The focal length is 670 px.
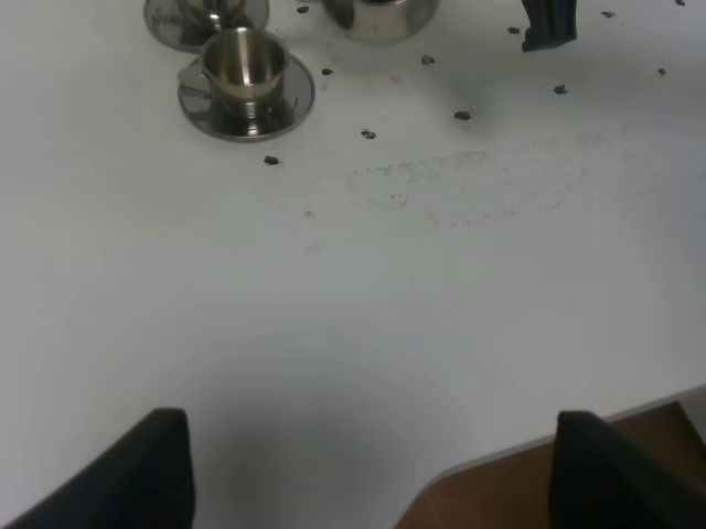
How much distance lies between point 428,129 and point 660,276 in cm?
17.9

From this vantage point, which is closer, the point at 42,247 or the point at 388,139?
the point at 42,247

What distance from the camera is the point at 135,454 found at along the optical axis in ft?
0.328

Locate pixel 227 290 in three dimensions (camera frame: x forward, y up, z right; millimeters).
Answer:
(391, -13, -77)

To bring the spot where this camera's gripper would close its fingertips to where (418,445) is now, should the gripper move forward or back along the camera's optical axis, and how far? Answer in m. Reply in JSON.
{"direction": "forward", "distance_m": 0.224}

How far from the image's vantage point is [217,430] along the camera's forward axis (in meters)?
0.346

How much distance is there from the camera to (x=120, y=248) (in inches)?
15.82

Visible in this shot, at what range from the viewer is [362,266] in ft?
1.329

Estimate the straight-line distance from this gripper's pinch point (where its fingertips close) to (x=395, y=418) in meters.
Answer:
0.237

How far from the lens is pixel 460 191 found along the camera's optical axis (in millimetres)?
441

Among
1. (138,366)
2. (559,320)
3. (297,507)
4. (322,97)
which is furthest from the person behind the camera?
(322,97)

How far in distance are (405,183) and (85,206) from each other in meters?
0.202

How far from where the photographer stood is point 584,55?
20.45 inches

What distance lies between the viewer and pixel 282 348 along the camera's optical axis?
372mm

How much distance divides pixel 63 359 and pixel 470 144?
0.950ft

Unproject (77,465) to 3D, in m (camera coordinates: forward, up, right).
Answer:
(0.332, -0.097, -0.138)

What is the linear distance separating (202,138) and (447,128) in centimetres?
16.9

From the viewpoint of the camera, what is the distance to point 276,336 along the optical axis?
37.6cm

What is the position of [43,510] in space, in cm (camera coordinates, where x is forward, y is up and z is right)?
(8.6, -3.1, -4.0)

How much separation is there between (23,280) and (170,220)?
88 mm

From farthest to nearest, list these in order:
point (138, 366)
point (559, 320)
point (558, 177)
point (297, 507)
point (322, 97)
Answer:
point (322, 97) > point (558, 177) > point (559, 320) > point (138, 366) > point (297, 507)

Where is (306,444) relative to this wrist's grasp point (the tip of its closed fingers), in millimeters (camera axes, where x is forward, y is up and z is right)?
(221, -60, -31)

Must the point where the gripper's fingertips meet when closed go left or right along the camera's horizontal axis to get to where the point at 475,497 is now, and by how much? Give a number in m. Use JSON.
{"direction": "right", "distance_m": 0.056}

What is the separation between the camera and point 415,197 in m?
0.436

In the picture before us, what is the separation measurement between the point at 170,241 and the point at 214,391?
0.103 m

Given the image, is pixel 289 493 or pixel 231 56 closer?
pixel 289 493

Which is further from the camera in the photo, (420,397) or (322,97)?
(322,97)
